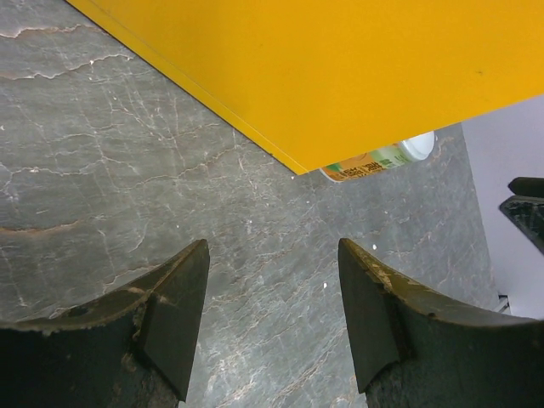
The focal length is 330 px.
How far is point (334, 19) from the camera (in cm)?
15.7
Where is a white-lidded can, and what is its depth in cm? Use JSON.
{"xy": [414, 149], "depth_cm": 26.3}
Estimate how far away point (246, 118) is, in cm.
23.4
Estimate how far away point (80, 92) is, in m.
0.174
